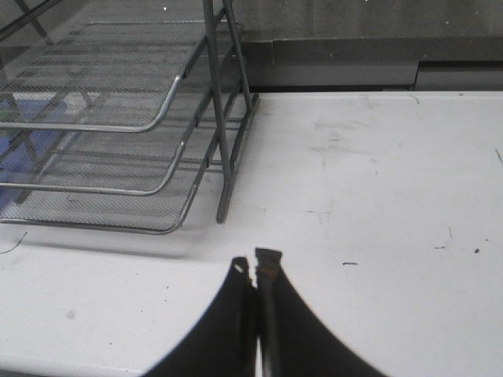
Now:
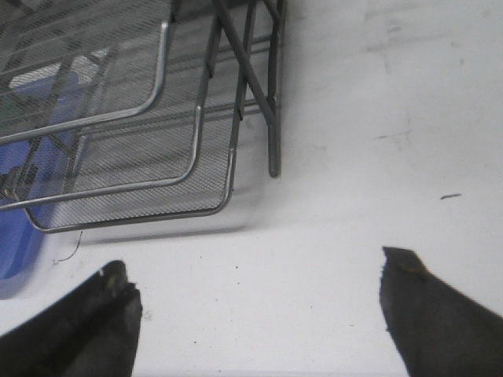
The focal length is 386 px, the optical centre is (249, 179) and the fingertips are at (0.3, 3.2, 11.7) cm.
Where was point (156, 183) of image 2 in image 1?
[125, 191]
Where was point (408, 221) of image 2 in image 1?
[315, 275]
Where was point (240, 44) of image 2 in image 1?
[221, 111]
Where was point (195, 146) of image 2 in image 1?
[170, 169]
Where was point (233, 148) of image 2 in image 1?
[196, 185]
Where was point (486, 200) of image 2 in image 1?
[374, 271]
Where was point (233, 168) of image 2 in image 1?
[191, 200]
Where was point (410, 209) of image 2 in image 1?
[319, 267]
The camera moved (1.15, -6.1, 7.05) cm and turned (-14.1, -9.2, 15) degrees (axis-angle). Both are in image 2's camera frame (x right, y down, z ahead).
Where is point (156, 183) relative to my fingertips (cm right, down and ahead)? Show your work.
Same point in image 1: (125, 191)
Lens distortion: small
Without the rotation = (125, 191) rotated by (14.1, 9.2, -15) degrees = (184, 120)
Disparity in y = 120 - 183 = -63 px
Pixels from centre = 120 - 179 = -59 px
Depth = (focal length * move down - pixels from centre * move ahead) / disparity = (386 * (-6.1) - (-59) * 7.05) / (-63) = (-2354.6 - (-415.95)) / (-63) = -1938.65 / (-63) = 30.8 cm
Right of the camera = (x - centre x) * depth / focal length = (156 - 249) * 30.8 / 386 = -7.4 cm
Down from the camera = (y - centre y) * depth / focal length = (183 - 179) * 30.8 / 386 = 0.3 cm
From the fingertips = (right, down, depth) - fingertips = (-7.4, 0.3, 30.8) - (0.3, 3.2, 11.7) = (-7.7, -2.9, 19.1) cm
Between the fingers? no
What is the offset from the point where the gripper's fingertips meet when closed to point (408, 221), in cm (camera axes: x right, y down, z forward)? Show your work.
Same point in image 1: (315, 275)
Lens distortion: small
Without the rotation = (315, 275) rotated by (14.1, 9.2, -15) degrees = (389, 152)
Disparity in y = 152 - 221 = -69 px
Pixels from centre = 152 - 179 = -27 px
Depth = (focal length * move down - pixels from centre * move ahead) / disparity = (386 * (-6.1) - (-27) * 7.05) / (-69) = (-2354.6 - (-190.35)) / (-69) = -2164.25 / (-69) = 31.4 cm
Right of the camera = (x - centre x) * depth / focal length = (408 - 249) * 31.4 / 386 = 12.9 cm
Down from the camera = (y - centre y) * depth / focal length = (221 - 179) * 31.4 / 386 = 3.4 cm
From the fingertips = (right, down, depth) - fingertips = (12.9, 3.4, 31.4) - (0.3, 3.2, 11.7) = (12.6, 0.2, 19.7) cm
Between the fingers? no
